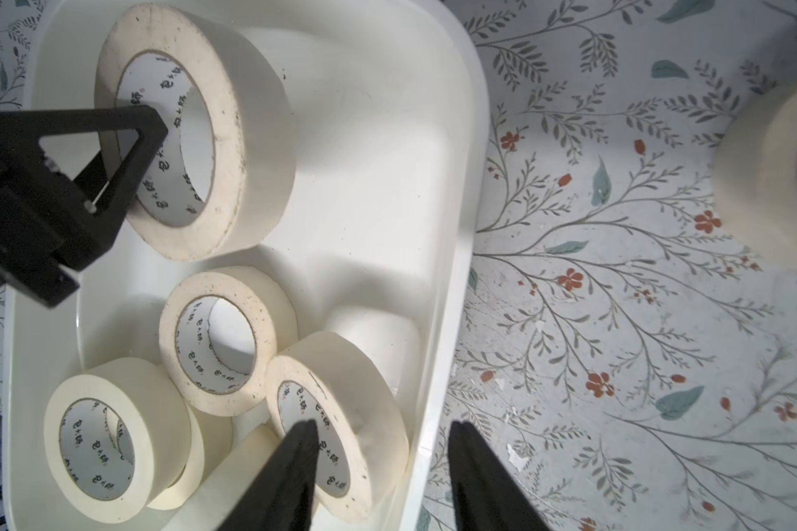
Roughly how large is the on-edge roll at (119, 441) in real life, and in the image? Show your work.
Actual size ≈ 10.8 cm
Opposite edges: (78, 375), (154, 498)
Size in the image = √((154 − 78)² + (498 − 375)²) = 145 px
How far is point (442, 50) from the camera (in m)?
0.18
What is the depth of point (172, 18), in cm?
15.1
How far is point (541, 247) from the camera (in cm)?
24.5
